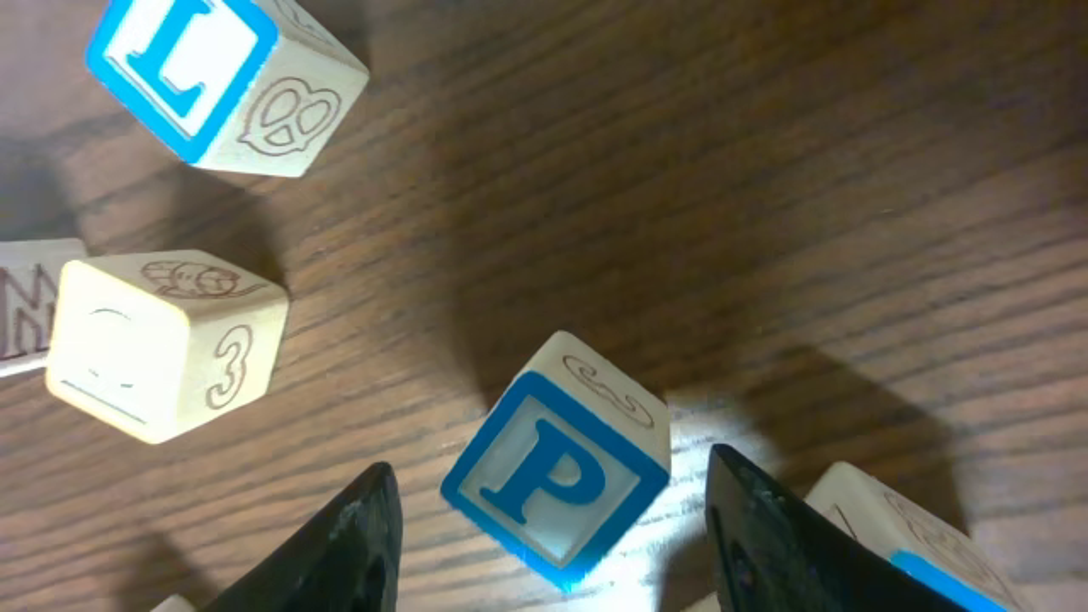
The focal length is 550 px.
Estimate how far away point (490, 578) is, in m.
0.131
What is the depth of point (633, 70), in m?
0.108
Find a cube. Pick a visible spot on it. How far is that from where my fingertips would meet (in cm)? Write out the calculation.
Where the fingertips would meet: at (537, 505), depth ≈ 9.5 cm
Cube: at (556, 476), depth ≈ 9.0 cm
Forward = object depth - fingertip depth = 9.0 - 9.5 = -0.5 cm
Right of the fingertips ≈ 0.3 cm
Down from the fingertips ≈ -0.7 cm
Total distance = √(forward² + right² + down²) = √((-0.5)² + 0.3² + (-0.7)²) = 0.9 cm
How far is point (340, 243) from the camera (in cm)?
12.7
